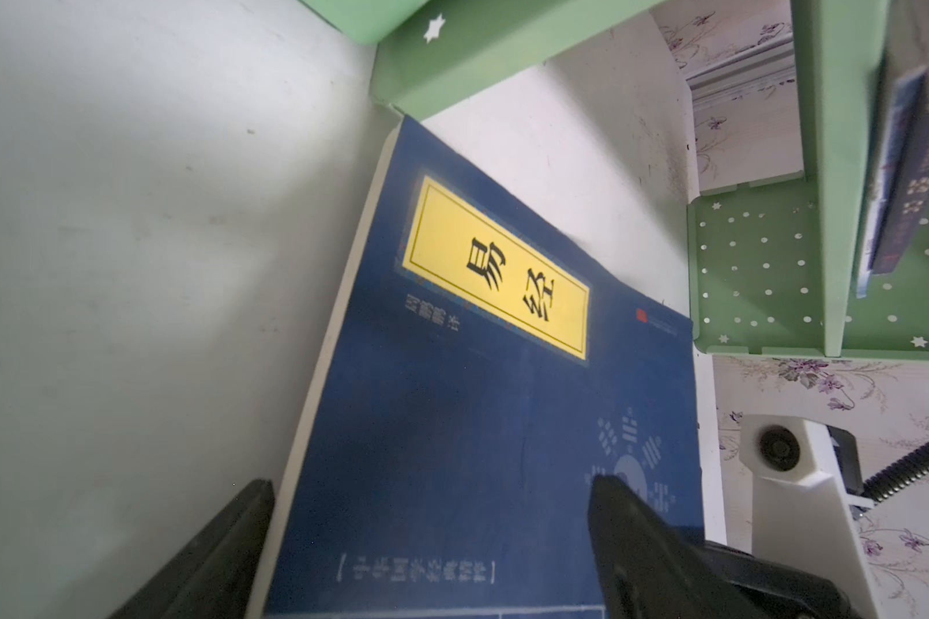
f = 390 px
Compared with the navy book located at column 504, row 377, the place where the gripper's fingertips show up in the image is lower.
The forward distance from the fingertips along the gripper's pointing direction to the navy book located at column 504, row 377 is 4.2 cm.
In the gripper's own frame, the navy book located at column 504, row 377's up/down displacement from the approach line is 0.1 cm up.
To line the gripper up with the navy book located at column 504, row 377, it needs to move 2.4 cm right.
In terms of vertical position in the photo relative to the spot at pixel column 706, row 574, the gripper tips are further up.
